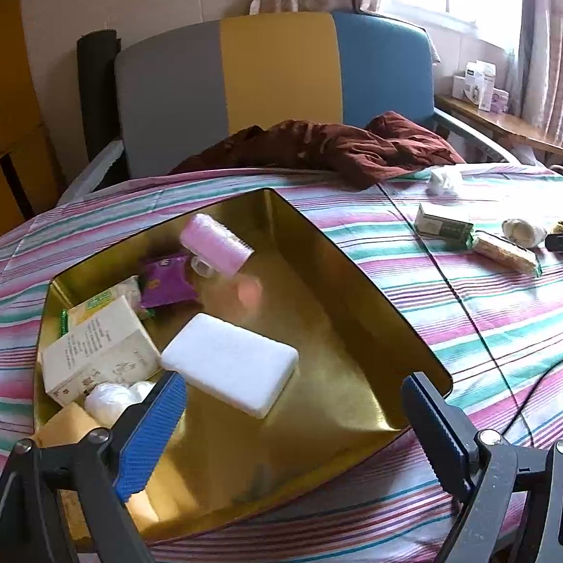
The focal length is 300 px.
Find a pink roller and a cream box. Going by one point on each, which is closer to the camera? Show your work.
Pink roller: at (216, 244), depth ≈ 26.3 cm
Cream box: at (101, 348), depth ≈ 18.3 cm
Compare the depths: 18.3 < 26.3
Closer: cream box
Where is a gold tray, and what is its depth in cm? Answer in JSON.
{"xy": [392, 310], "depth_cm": 19.8}
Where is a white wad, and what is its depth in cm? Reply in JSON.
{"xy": [108, 399], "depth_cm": 16.5}
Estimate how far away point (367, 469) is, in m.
0.17
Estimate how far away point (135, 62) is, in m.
0.66
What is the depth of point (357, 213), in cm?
37.0
